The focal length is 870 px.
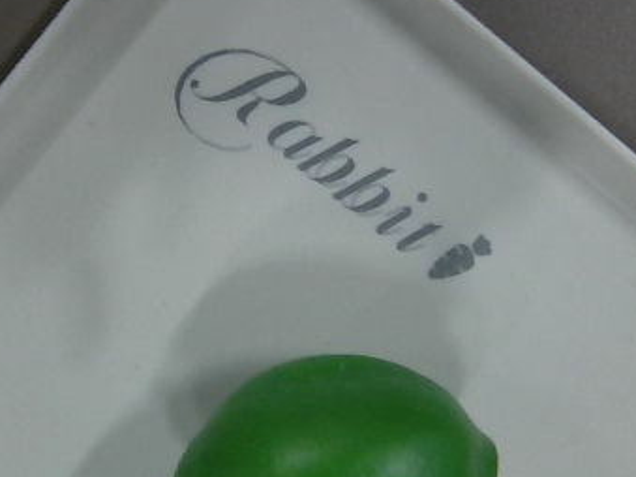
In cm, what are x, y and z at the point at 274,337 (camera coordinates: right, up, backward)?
(-1.1, -2.5, -21.9)

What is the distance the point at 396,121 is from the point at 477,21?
0.100 ft

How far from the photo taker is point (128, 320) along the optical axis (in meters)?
0.215

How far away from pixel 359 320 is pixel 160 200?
5.8 cm

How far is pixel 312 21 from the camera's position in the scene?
21.2 cm

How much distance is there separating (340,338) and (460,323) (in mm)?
31

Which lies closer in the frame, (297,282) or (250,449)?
(250,449)

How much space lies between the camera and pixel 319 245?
8.59 inches

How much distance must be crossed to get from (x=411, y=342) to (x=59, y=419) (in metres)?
0.090

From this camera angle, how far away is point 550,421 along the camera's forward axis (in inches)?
9.09

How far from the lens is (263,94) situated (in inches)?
8.36

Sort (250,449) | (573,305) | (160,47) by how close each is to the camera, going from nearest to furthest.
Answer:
(250,449)
(160,47)
(573,305)

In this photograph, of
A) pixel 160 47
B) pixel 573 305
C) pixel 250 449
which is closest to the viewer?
pixel 250 449

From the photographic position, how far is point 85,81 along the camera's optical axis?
0.206 m

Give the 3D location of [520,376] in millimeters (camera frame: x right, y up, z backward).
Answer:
(52, -35, -229)

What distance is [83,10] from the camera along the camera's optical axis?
19.5 centimetres

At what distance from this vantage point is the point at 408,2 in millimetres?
210

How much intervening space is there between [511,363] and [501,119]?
62 millimetres

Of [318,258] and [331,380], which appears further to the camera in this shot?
[318,258]

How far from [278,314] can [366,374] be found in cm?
3.2

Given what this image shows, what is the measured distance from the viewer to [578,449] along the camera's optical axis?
233 millimetres

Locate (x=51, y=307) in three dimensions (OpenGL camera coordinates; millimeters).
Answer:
(-65, -17, -212)

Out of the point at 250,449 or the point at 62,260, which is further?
the point at 62,260
